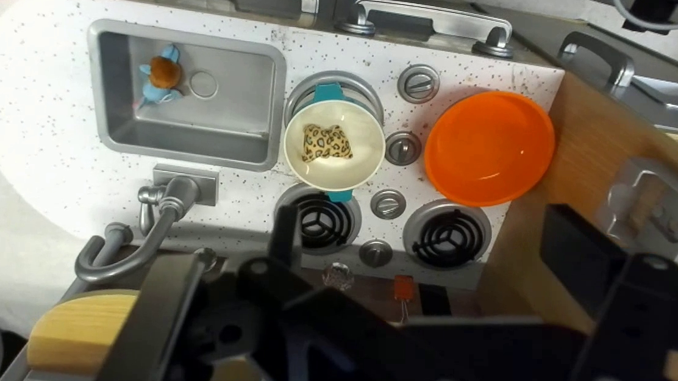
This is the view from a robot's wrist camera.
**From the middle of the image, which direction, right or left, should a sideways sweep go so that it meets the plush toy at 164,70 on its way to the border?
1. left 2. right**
1

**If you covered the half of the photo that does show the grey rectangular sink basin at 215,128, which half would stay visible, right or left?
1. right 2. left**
1

